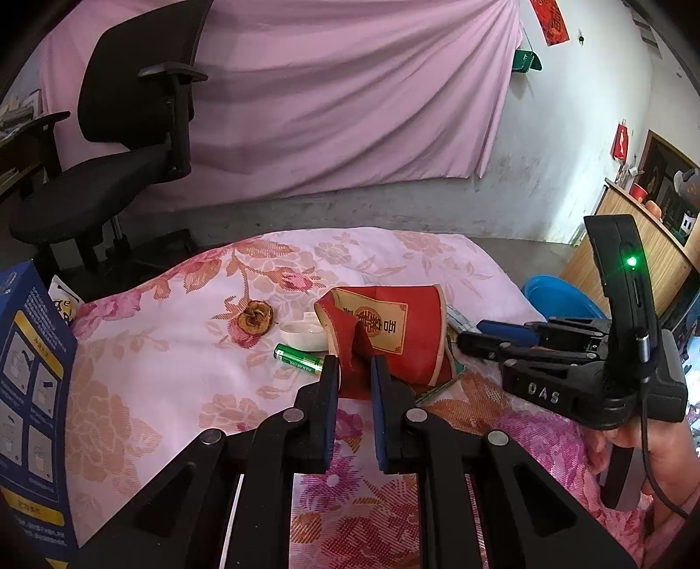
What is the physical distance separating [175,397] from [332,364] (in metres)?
0.08

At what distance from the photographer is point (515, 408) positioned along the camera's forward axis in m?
0.13

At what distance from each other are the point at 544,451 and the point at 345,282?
0.19 metres

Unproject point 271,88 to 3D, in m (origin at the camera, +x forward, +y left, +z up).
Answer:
(0.624, 0.251, 0.644)

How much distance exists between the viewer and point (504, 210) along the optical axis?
142.4 cm

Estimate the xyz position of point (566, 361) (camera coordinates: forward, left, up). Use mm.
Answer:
(109, -117, -36)

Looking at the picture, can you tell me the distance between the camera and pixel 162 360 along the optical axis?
0.387 feet

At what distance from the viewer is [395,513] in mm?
87

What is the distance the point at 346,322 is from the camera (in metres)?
0.12

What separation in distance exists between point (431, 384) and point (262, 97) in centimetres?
89.5

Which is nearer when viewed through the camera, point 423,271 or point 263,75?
point 423,271

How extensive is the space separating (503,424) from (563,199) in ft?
7.45

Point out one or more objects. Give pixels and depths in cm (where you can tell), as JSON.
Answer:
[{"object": "black office chair", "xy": [122, 131]}, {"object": "dried fruit slice", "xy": [256, 317], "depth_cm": 16.5}, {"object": "green battery", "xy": [300, 357], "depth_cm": 14.3}, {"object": "flowered pink cloth", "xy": [174, 372], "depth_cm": 11.4}, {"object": "white cap", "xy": [302, 330], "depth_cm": 16.0}, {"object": "red paper cup", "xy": [393, 332], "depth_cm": 13.3}]

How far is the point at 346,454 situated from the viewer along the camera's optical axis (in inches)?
4.13

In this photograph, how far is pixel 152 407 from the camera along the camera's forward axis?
0.09m

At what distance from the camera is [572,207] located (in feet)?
5.37

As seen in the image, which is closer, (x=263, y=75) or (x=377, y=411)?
(x=377, y=411)

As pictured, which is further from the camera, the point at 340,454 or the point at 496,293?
the point at 496,293
